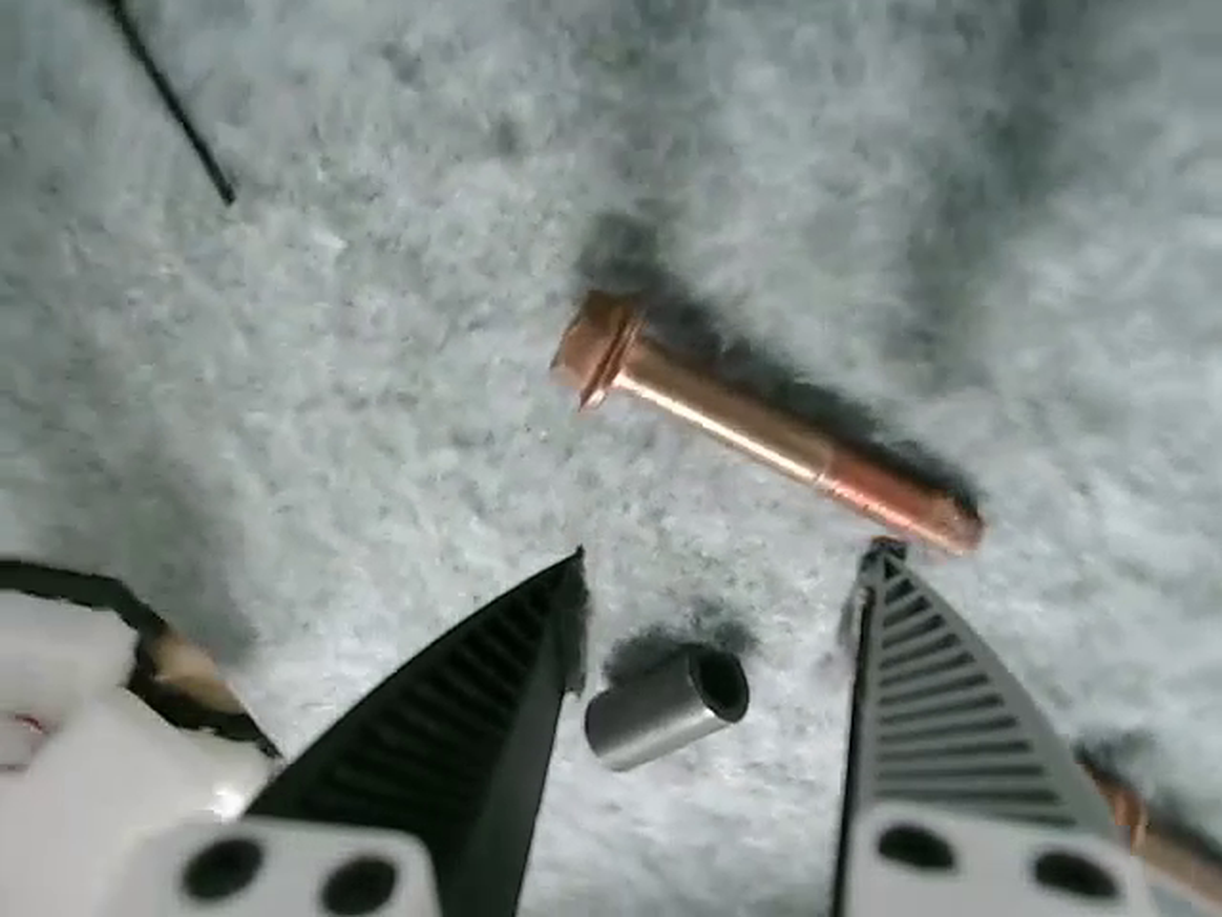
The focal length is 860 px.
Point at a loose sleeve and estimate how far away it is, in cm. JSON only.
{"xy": [667, 702], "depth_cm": 16.8}
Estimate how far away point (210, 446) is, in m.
0.18
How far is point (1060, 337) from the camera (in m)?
0.12
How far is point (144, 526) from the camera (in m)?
0.20
